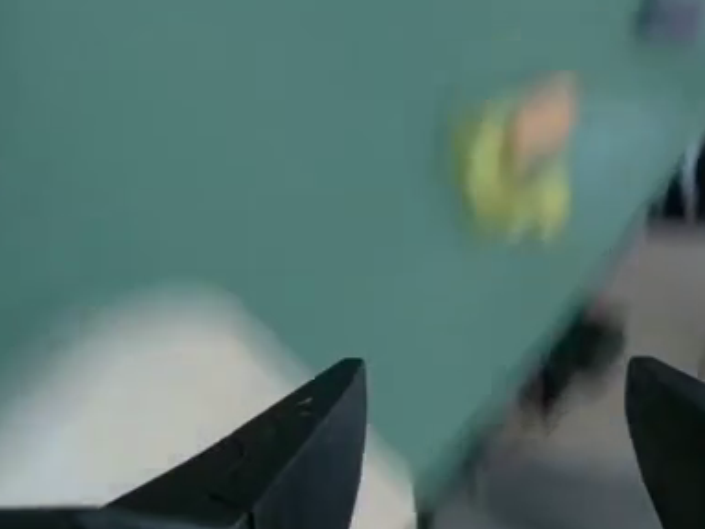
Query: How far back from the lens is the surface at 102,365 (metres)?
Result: 0.252 metres
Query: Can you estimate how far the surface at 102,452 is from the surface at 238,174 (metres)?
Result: 0.129 metres
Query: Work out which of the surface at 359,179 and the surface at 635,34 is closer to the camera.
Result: the surface at 359,179
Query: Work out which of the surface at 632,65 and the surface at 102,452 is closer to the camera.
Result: the surface at 102,452
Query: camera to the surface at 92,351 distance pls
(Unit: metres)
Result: 0.250 metres
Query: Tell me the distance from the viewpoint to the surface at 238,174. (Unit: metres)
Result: 0.278 metres
